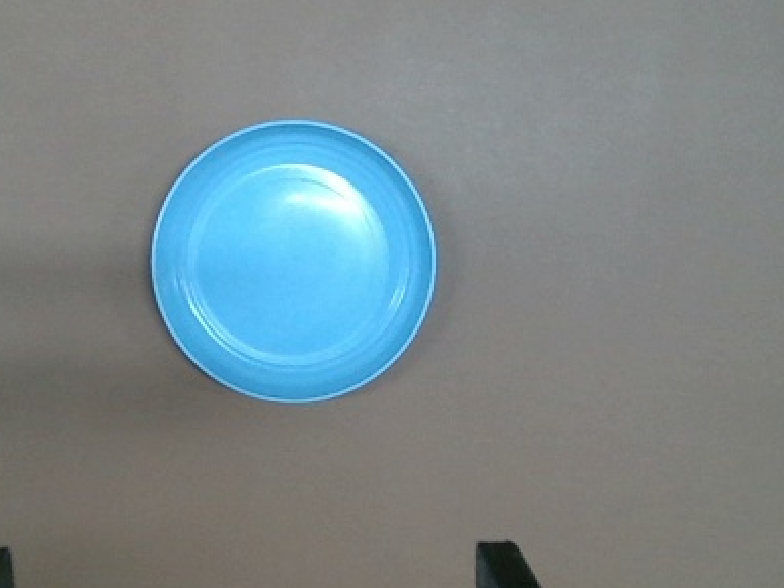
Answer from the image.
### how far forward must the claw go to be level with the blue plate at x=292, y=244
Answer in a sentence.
Counting only the direction the gripper points, the blue plate at x=292, y=244 is ahead of the jaw tips by 40.6 cm.

